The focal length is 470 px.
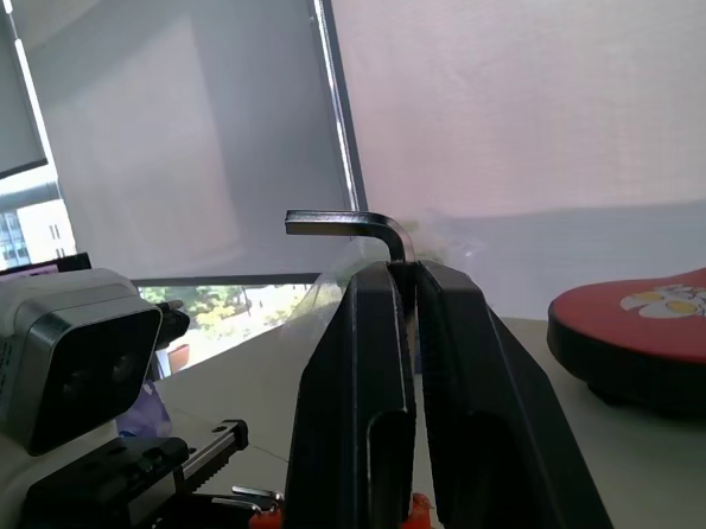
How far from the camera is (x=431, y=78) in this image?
2.618 ft

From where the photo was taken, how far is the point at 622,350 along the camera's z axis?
36.2 cm

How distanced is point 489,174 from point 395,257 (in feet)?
2.40

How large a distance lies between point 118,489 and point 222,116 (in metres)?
1.02

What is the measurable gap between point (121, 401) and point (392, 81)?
800mm

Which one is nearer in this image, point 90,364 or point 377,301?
point 377,301

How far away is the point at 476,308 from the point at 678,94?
70.1cm

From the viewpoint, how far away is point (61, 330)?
12.0cm

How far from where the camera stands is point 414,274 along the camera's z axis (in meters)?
0.10

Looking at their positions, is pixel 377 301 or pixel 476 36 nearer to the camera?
pixel 377 301

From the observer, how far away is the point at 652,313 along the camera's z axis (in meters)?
0.39

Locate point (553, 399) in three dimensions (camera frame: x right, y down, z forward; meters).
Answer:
(0.028, 0.019, 0.065)

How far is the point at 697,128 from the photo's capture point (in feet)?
1.97

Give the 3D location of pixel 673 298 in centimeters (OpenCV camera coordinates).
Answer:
(27.6, 2.9, 40.7)

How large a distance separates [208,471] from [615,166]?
687 millimetres

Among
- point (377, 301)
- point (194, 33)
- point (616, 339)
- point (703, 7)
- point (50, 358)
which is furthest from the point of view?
point (194, 33)

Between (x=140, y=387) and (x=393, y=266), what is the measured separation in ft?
0.35

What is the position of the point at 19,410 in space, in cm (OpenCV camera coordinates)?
(-8.8, 3.9, 12.1)

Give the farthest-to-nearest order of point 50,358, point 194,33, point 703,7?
point 194,33 > point 703,7 > point 50,358

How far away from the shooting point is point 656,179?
2.106 ft

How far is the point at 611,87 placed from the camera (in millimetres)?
646

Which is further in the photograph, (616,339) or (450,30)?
(450,30)

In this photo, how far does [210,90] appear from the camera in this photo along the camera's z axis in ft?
3.39
